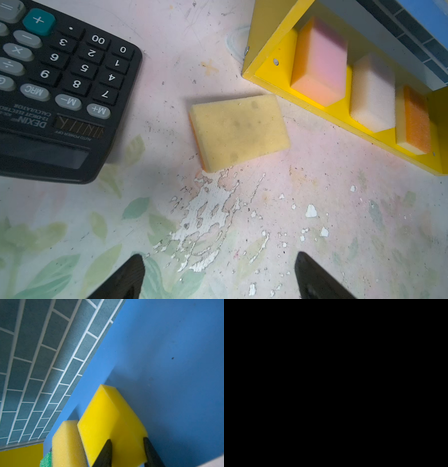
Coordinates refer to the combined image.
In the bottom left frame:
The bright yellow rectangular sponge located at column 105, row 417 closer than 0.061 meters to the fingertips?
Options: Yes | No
Yes
